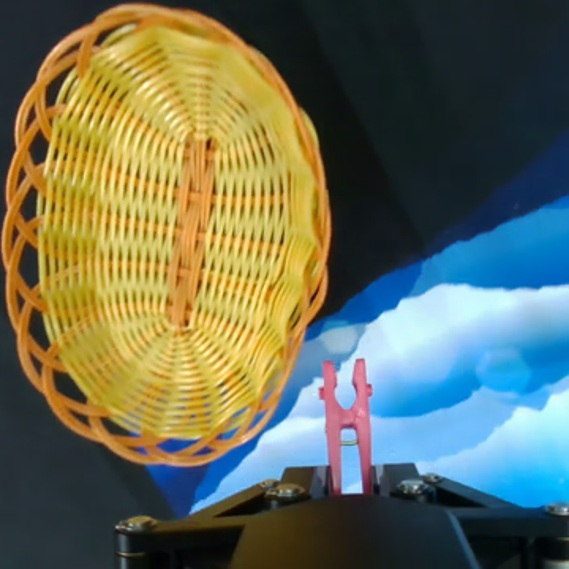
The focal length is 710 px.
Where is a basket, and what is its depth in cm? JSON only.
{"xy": [168, 228], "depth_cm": 34.4}
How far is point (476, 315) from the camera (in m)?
0.34
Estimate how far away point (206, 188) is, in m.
0.33
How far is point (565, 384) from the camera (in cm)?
33.9
